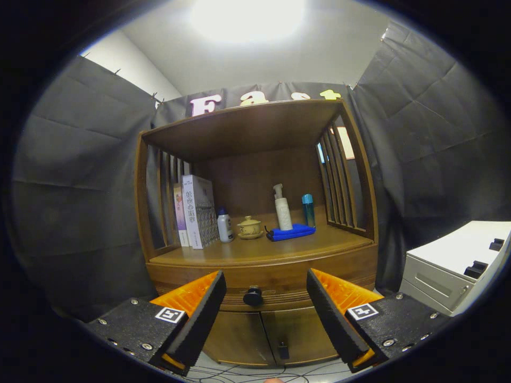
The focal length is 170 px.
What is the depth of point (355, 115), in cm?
125.3
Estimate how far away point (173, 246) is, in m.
0.47
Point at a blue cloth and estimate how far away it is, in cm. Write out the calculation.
Position in the image: (290, 232)
Edge pixels: (267, 236), (313, 227)
Size in pixels = √((313 - 267)² + (236 - 227)²) = 47 px
Actual size ≈ 14.4 cm
Depth = focal length · actual size / size in pixels = 170 · 14.4 / 47 = 52.1 cm
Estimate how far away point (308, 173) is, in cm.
68.1
